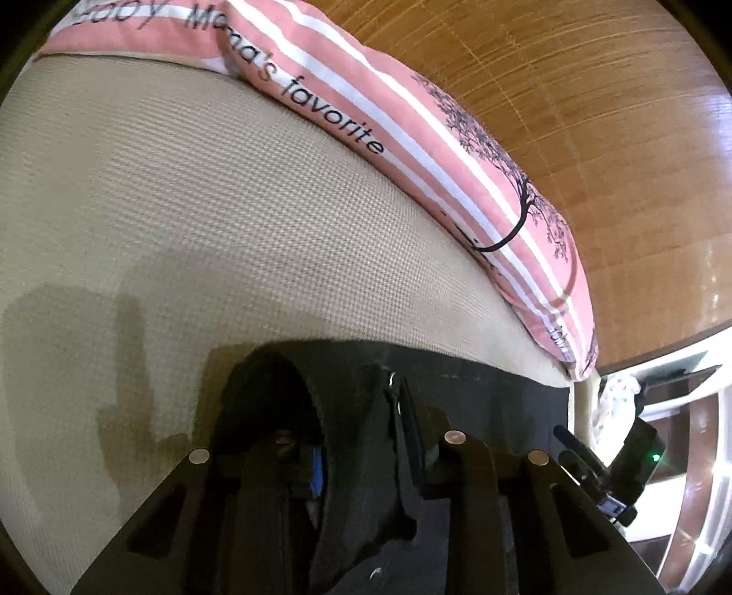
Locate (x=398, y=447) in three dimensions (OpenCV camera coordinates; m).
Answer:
(0.016, 0.069, 0.131)

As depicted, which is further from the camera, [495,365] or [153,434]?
[495,365]

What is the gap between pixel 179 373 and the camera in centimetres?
8.3

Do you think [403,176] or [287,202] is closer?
[287,202]

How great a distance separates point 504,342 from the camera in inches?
10.80

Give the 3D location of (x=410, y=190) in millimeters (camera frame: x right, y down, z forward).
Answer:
(30, -85, 185)

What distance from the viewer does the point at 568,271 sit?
263 millimetres

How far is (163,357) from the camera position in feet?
0.261

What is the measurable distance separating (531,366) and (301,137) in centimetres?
37.6

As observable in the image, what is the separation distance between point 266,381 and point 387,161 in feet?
0.480

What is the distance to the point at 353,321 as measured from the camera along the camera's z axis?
0.141 metres

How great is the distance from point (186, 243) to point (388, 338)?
0.368 ft

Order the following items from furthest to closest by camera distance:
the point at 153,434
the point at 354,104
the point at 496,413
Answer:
1. the point at 496,413
2. the point at 354,104
3. the point at 153,434

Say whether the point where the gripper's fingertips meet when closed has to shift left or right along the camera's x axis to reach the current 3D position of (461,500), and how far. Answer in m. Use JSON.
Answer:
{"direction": "right", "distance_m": 0.023}

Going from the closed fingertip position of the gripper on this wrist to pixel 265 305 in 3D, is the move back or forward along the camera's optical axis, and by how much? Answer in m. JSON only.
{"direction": "back", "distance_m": 0.019}

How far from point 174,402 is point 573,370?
68.0 cm

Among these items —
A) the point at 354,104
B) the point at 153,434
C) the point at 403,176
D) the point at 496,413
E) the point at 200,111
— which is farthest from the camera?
the point at 496,413

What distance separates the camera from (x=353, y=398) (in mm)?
117

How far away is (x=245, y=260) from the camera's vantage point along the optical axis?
0.356ft

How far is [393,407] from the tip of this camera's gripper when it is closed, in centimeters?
1.9

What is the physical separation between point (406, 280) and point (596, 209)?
1.384 ft

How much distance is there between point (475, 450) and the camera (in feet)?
0.234

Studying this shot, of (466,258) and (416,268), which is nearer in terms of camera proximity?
(416,268)

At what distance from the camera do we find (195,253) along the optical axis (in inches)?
3.71

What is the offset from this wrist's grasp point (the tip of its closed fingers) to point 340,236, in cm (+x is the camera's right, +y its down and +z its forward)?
(-1.4, -7.4, 1.5)

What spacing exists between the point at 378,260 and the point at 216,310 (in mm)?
96

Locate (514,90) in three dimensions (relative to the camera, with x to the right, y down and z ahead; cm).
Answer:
(17.4, -26.0, 22.3)
